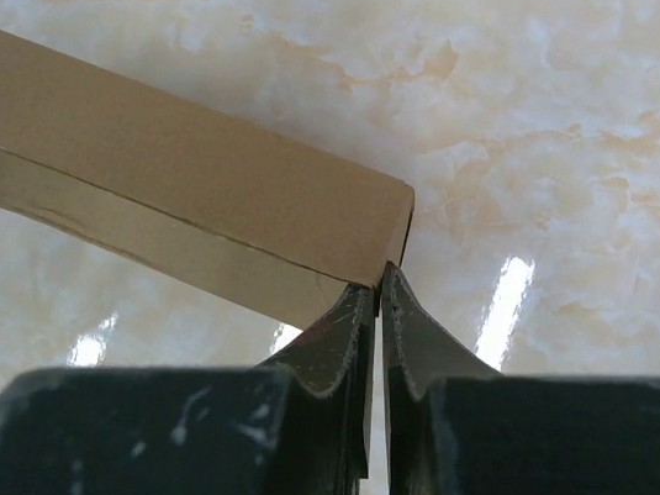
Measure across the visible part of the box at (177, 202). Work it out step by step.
Real span ≈ 5.9 cm
Edges: (153, 268), (212, 110)
Apparent span = √((212 − 153)² + (268 − 110)²) = 169 px
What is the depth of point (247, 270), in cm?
14.6
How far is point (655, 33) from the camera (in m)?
0.255
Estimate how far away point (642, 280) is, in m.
0.251
